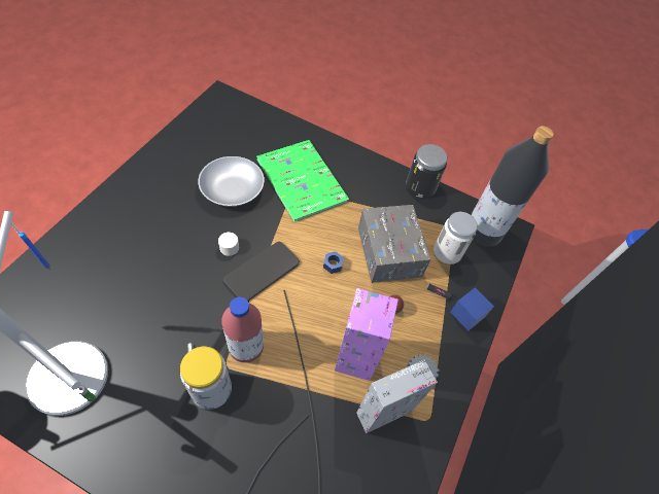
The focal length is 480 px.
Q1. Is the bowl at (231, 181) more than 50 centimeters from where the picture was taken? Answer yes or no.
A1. yes

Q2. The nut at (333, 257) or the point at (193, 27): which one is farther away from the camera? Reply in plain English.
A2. The point at (193, 27) sits farther back.

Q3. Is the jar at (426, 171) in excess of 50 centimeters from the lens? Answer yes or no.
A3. yes

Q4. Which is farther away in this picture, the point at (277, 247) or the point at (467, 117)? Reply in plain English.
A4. It's the point at (467, 117).

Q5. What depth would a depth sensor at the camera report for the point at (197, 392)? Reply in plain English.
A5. Roughly 75.6 centimeters.

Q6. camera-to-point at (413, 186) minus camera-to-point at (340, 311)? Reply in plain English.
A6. by 15.7 centimeters

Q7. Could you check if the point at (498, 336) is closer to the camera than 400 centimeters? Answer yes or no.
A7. yes

